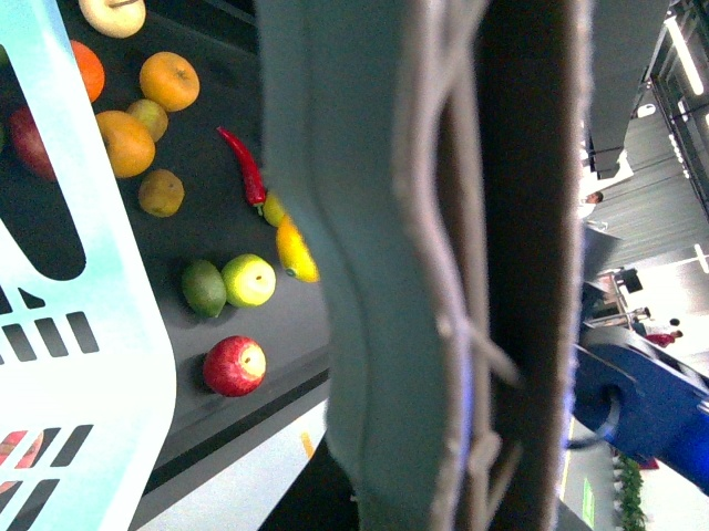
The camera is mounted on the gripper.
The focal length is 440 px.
Input: In this picture, how far from the camera is point x=229, y=419?
Output: 58.2 centimetres
Input: In this picture, how far from the camera is point x=78, y=403?
Output: 21.4 centimetres
Input: In this picture, how far from the camera is point x=40, y=365?
Output: 22.3 centimetres
Input: In this picture, how far from the camera is point x=74, y=86?
Output: 17.0 centimetres
Input: In this picture, how far from the camera is point x=137, y=107?
Output: 58.0 centimetres
Input: In this picture, how far from the camera is point x=202, y=427?
Output: 54.6 centimetres
